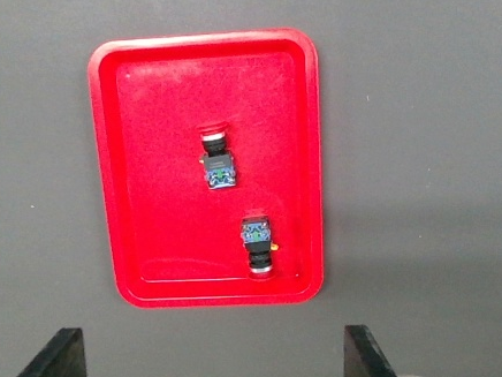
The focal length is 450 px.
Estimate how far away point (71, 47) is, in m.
0.54
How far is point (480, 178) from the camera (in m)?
0.55
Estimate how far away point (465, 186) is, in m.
0.55
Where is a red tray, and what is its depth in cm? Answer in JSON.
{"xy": [162, 90], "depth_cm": 54.4}
